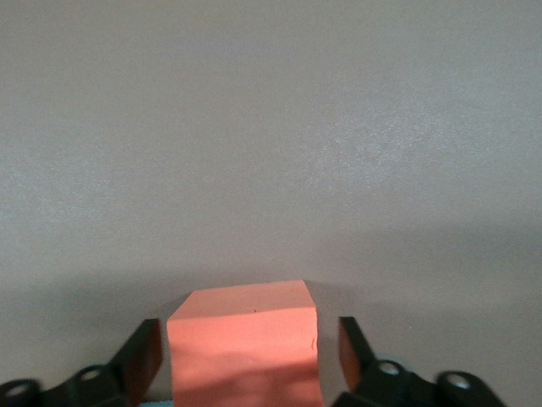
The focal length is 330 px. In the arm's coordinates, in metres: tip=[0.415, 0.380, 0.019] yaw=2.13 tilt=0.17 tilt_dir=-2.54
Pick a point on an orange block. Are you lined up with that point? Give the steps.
Orange block: pixel (243, 349)
Where the gripper would land: (251, 324)
Offset right in the image ≈ 0.000 m
Offset up in the image ≈ 0.001 m
Image right, in the arm's axes = (cos(yaw), sin(yaw)) = (cos(2.13), sin(2.13)) = (-0.531, 0.848)
Image up, in the arm's axes = (-sin(yaw), cos(yaw)) = (-0.848, -0.531)
Move = offset right × image right + offset up × image up = 0.000 × (-0.531, 0.848) + 0.001 × (-0.848, -0.531) = (-0.001, -0.001) m
Goal = tip + move = (0.415, 0.380) + (-0.001, -0.001) = (0.414, 0.379) m
Length of the move = √((-0.001)² + (-0.001)²) = 0.001 m
Lined up (within 0.02 m)? 0.001 < 0.02, so yes
